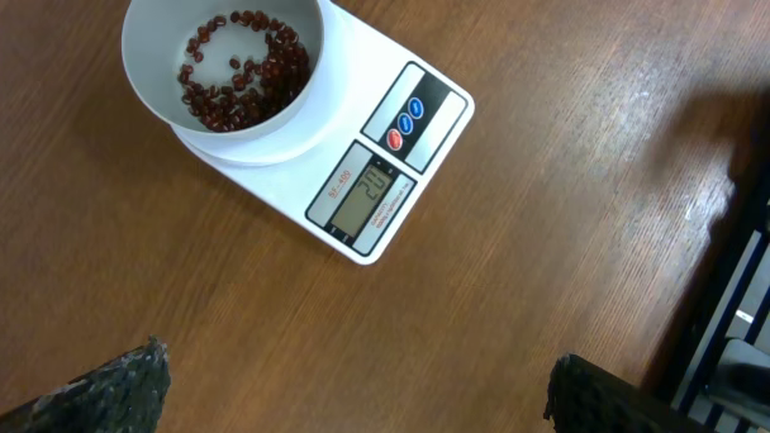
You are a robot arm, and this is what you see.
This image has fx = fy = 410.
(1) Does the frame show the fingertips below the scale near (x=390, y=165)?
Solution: Yes.
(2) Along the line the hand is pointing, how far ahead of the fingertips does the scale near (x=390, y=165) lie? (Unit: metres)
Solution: Approx. 0.220 metres.
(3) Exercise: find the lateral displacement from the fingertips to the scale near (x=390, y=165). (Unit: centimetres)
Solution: 1.9 centimetres to the right.
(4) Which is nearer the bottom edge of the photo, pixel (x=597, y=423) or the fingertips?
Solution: Pixel (x=597, y=423).
